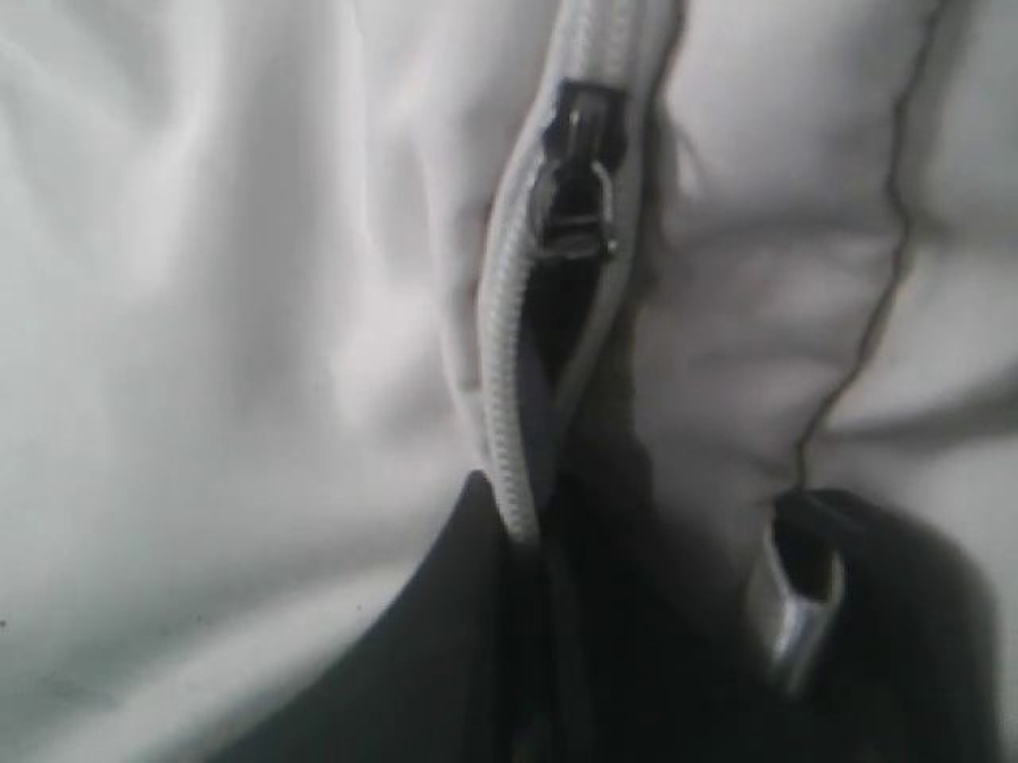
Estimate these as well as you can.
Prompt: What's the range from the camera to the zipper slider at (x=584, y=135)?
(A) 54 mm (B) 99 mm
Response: B

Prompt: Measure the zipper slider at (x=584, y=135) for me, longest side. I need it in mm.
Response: 22 mm

